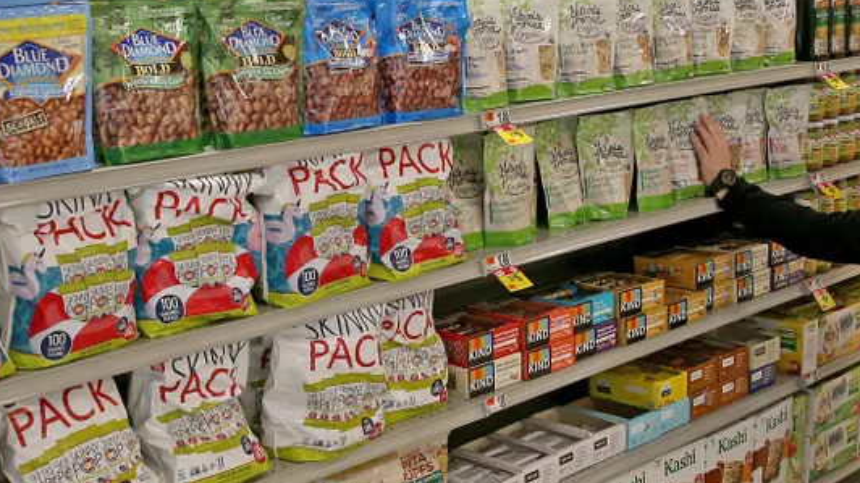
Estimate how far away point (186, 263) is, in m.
2.66
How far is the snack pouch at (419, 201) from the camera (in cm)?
306.1
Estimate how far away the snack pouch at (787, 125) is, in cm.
416.8
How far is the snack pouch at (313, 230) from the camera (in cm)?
287.3
